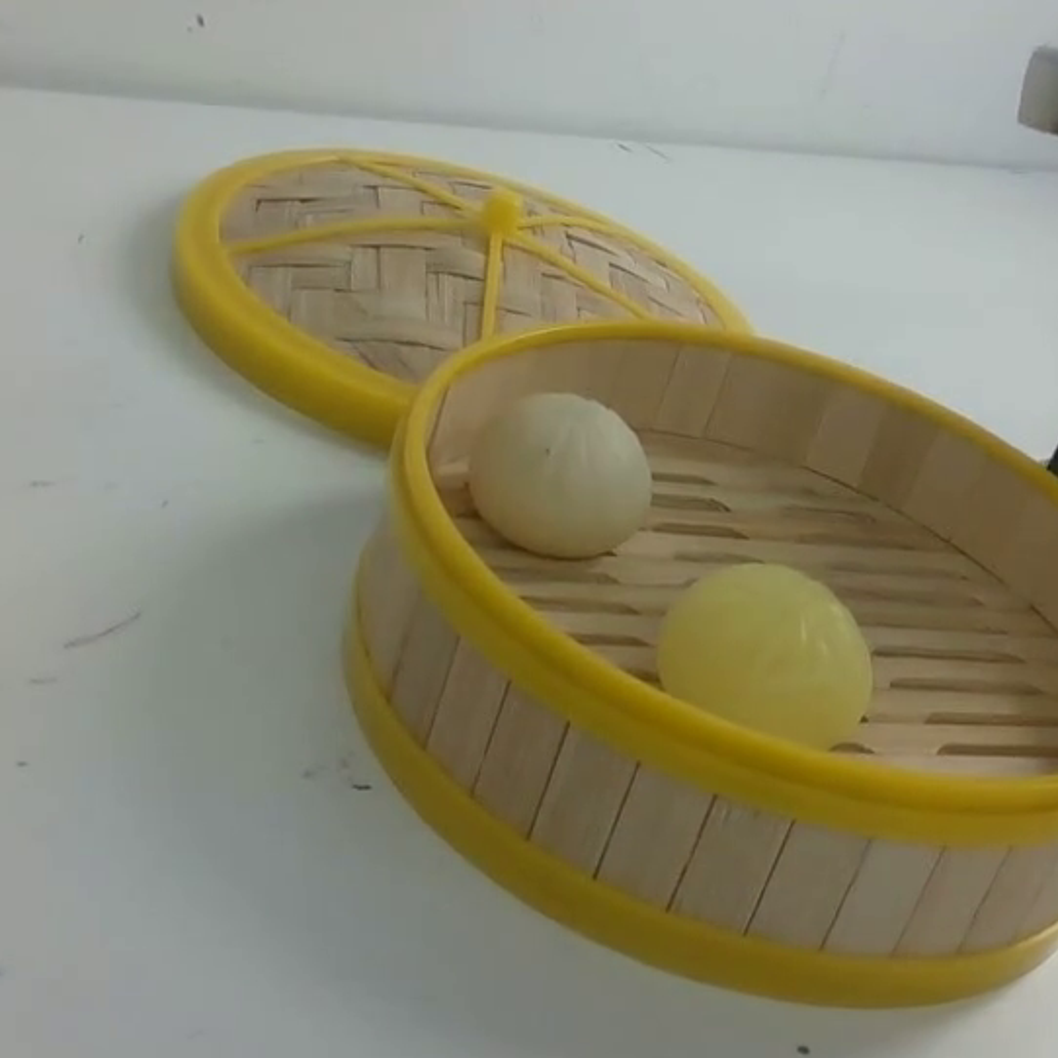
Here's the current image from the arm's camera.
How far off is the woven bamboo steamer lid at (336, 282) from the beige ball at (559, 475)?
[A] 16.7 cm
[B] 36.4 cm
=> [A]
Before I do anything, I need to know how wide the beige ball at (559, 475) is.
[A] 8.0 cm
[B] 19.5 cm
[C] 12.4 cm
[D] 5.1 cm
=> [D]
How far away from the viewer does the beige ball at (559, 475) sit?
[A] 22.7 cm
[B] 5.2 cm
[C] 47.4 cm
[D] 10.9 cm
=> [C]
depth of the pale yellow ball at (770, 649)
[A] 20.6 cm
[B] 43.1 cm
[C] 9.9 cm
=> [B]
